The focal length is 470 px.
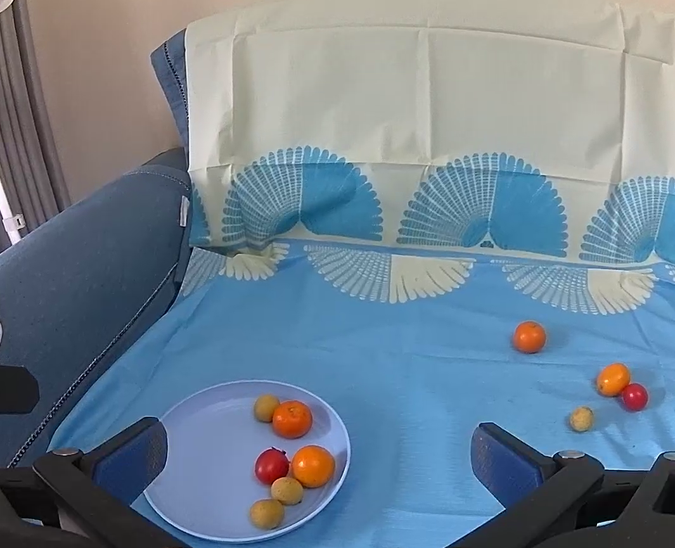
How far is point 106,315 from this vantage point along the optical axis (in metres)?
0.53

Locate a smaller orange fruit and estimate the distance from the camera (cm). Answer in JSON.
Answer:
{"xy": [613, 377], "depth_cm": 44.4}

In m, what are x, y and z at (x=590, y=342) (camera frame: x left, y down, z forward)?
(-0.314, 0.079, 0.525)

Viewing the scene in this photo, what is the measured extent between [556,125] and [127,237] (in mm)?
643

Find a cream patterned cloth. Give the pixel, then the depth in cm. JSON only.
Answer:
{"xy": [451, 97], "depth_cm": 65.5}

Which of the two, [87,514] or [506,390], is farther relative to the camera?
[506,390]

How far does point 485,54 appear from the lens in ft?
2.06

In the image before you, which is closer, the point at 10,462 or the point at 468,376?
the point at 10,462

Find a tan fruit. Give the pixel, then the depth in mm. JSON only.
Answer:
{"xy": [581, 418], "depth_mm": 405}

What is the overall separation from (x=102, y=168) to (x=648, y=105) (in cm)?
110.8

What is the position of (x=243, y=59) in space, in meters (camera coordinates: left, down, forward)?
(0.144, -0.342, 0.687)

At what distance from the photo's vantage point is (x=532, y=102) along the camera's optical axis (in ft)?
2.09

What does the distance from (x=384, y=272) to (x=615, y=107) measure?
0.45 m

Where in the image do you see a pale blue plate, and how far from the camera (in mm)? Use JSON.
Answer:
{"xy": [204, 445], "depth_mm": 424}

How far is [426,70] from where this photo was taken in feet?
2.13

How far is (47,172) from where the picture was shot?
0.98m

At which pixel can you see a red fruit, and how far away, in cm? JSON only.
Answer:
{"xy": [272, 464], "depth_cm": 38.0}

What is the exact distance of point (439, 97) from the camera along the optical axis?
0.66m

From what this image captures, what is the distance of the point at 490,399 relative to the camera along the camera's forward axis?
1.528 ft

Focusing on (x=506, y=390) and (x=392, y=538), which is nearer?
(x=392, y=538)

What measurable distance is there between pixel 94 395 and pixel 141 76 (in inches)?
27.58

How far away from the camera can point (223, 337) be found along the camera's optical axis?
583mm
